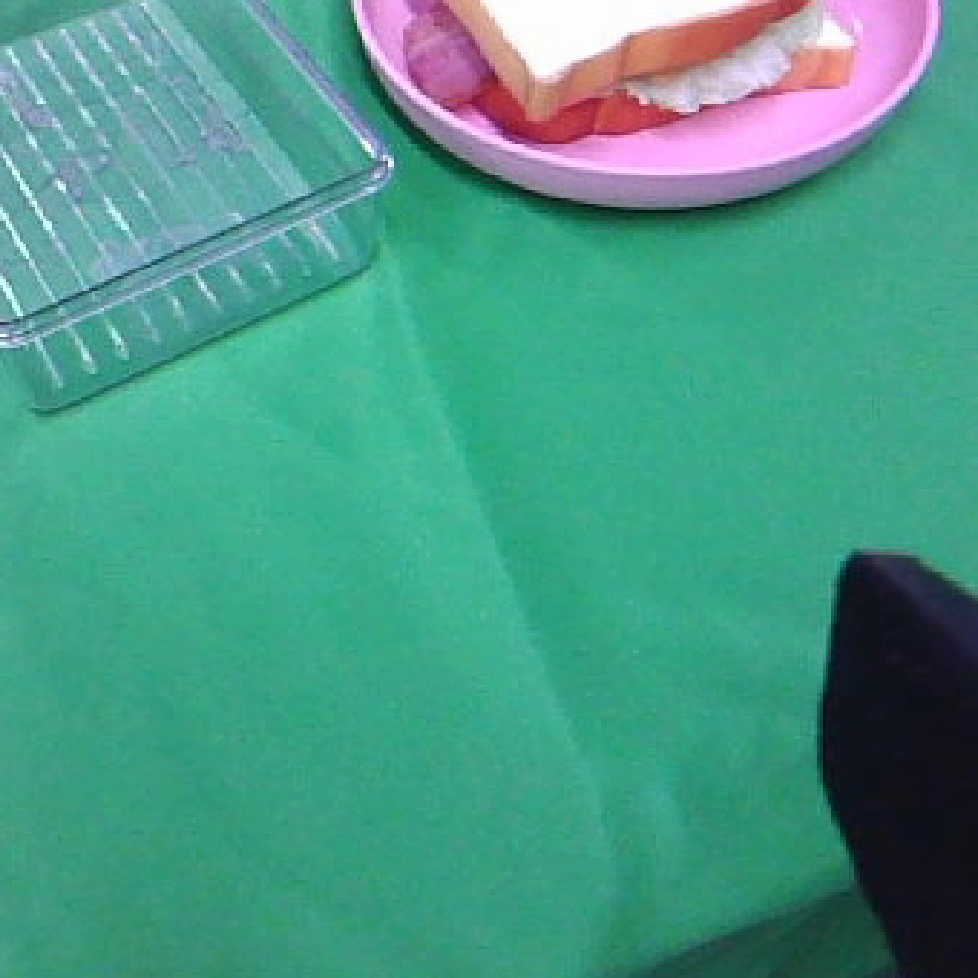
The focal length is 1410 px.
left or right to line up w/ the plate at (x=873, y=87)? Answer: right
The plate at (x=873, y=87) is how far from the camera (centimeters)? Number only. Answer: 50.6
